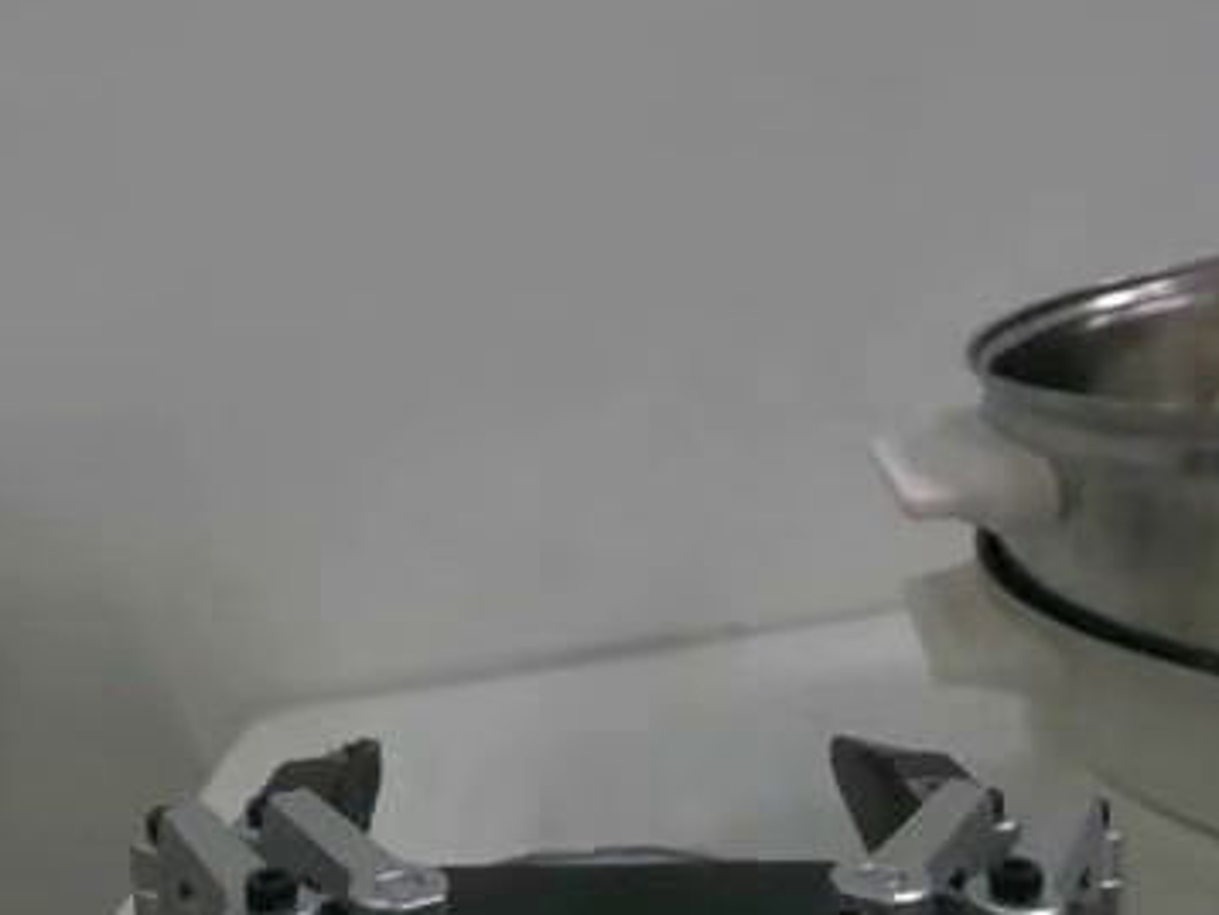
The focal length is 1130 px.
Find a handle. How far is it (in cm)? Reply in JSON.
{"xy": [961, 472], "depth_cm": 34.6}
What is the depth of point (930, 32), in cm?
64.4
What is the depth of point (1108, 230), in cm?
66.9
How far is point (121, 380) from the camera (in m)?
0.735
